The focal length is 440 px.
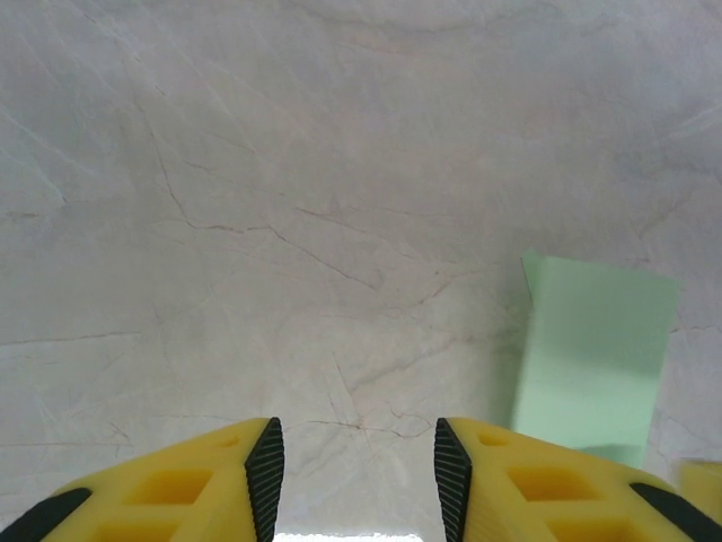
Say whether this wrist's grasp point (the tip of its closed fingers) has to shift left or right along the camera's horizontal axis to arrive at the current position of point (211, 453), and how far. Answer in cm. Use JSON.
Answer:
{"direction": "left", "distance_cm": 2.4}

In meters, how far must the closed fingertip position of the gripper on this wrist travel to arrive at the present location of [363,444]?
0.128

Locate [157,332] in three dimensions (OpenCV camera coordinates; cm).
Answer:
(-8.2, 2.5, 18.3)

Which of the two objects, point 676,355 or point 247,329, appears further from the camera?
point 676,355

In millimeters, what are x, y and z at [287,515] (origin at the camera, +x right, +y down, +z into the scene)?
(-30, 107, 194)

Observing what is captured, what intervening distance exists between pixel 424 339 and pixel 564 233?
0.402ft

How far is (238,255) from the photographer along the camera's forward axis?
0.199 meters

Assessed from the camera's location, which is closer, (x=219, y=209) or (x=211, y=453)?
(x=211, y=453)

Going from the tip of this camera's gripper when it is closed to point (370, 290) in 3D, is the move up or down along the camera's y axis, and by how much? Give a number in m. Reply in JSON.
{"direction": "up", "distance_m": 0.026}

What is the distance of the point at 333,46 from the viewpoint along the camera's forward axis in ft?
0.754

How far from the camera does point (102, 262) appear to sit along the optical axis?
178 mm

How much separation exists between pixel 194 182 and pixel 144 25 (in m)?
0.074

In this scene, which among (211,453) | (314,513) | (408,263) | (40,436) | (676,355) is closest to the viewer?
(211,453)

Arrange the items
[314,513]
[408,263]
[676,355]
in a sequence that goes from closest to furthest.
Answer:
[314,513] → [408,263] → [676,355]

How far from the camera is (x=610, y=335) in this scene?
9.69 inches

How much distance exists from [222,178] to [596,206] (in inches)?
9.39

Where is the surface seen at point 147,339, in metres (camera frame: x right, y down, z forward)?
(-0.085, 0.027, 0.181)

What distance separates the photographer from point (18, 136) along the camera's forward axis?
6.77 inches

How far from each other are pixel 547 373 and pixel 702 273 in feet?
0.615

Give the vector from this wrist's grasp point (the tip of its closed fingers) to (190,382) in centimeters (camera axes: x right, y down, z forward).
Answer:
(-7.0, 1.1, 9.3)

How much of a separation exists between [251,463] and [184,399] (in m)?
0.128

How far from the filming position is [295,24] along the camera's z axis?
223 mm

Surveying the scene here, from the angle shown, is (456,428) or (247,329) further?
(247,329)

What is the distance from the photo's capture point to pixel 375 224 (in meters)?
0.227

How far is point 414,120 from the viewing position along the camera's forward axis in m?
0.244

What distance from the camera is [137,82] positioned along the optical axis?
19.1cm

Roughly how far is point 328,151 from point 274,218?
0.045 meters
